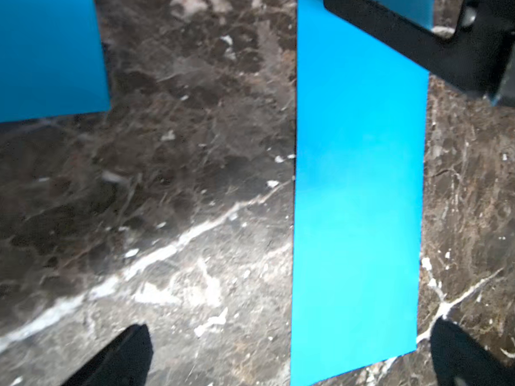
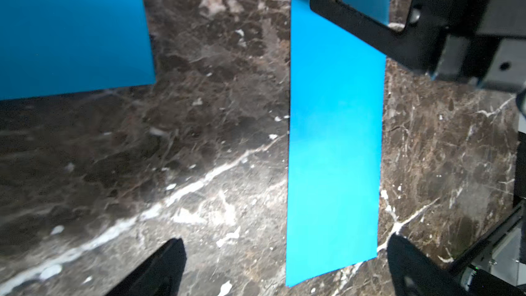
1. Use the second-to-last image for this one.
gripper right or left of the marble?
right
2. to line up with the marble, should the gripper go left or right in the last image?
left
